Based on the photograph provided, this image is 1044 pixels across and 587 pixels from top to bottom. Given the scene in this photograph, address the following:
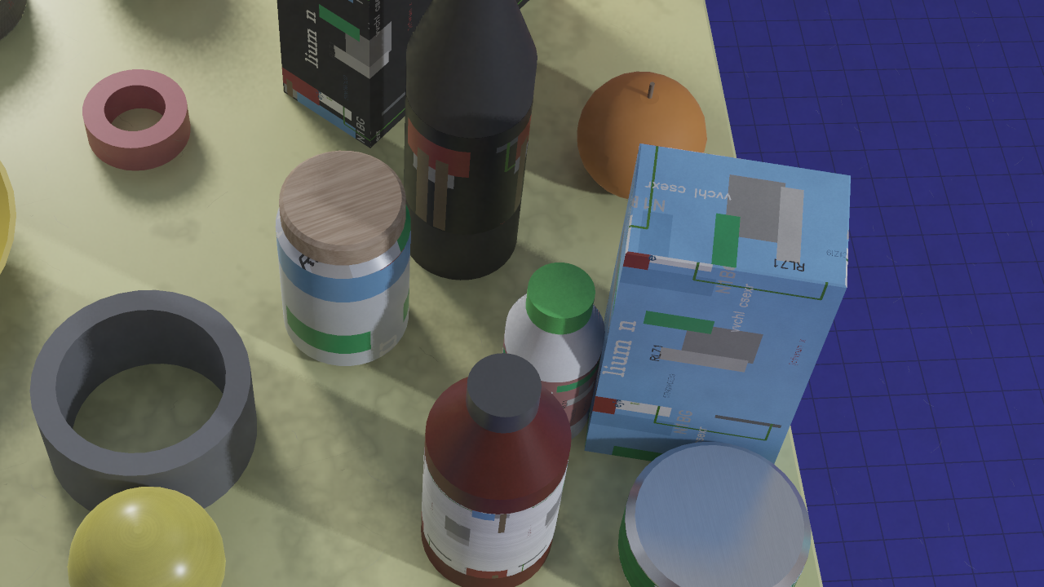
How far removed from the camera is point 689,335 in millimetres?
709

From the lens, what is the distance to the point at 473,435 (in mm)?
676

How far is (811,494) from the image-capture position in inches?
64.27

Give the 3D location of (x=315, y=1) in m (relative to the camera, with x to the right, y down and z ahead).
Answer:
(-0.104, -0.147, 0.835)

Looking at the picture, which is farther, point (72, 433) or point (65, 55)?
point (65, 55)

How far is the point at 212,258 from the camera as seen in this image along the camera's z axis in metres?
0.852

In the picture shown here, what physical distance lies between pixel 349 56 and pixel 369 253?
0.148 meters

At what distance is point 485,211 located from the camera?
2.656ft

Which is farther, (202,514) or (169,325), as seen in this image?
(169,325)

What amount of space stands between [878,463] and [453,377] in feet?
3.053

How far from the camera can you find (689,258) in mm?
667

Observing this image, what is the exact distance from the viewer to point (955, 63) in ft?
6.465

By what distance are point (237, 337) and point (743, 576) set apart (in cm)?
25.5

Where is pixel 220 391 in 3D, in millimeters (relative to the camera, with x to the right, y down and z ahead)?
(-147, 48, 809)

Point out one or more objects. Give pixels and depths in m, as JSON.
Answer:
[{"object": "bottle", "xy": [493, 474], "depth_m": 0.679}]

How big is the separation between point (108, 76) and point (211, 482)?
25.5 centimetres

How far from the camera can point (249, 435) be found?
0.774 meters

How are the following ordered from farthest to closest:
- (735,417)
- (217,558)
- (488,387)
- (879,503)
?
(879,503) → (735,417) → (217,558) → (488,387)
